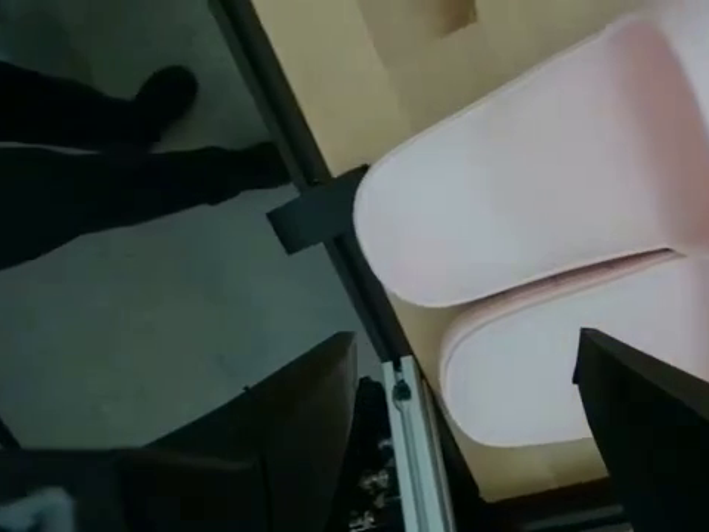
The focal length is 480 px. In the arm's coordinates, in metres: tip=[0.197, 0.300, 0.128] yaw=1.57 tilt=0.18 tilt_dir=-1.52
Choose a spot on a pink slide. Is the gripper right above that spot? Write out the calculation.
Pink slide: at (690, 135)
Spot straight below the gripper: (486, 226)
Gap right in the picture ≈ 0.070 m
Gap up in the picture ≈ 0.041 m
Picture right, in the arm's axes = (cos(yaw), sin(yaw)) = (cos(1.57), sin(1.57)) = (0.001, 1.000)
Picture up, in the arm's axes = (-sin(yaw), cos(yaw)) = (-1.000, 0.001)
Move = gap right × picture right + gap up × picture up = 0.070 × (0.001, 1.000) + 0.041 × (-1.000, 0.001) = (-0.041, 0.070) m
New position = tip + move = (0.197, 0.300) + (-0.041, 0.070) = (0.156, 0.370) m
Length of the move = √((-0.041)² + 0.070²) = 0.081 m
Lined up (within 0.02 m)? 0.081 ≥ 0.02, so no
